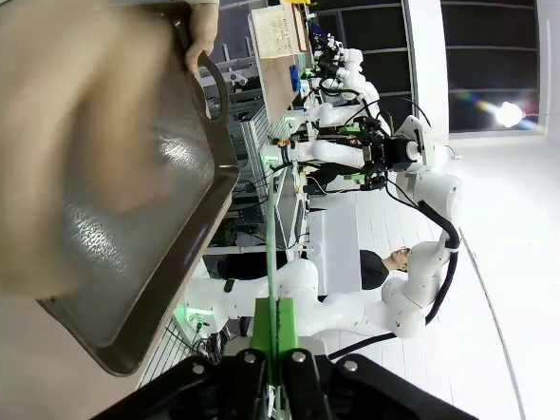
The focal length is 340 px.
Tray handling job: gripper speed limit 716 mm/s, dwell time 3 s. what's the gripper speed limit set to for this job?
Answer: 716 mm/s
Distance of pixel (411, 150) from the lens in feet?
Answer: About 2 feet.
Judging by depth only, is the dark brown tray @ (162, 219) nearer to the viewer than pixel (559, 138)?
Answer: Yes
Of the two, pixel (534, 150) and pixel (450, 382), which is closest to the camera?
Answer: Pixel (450, 382), I think.
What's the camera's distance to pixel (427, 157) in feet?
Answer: Pixel (427, 157) sits about 2 feet away.
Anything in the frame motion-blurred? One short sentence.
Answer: Yes, the hand and arm in the foreground on the left are heavily blurred.
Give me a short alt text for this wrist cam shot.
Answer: Sideways view of hands at a brown tray, white robot arms behind
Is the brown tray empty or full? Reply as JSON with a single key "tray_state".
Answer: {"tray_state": "empty"}
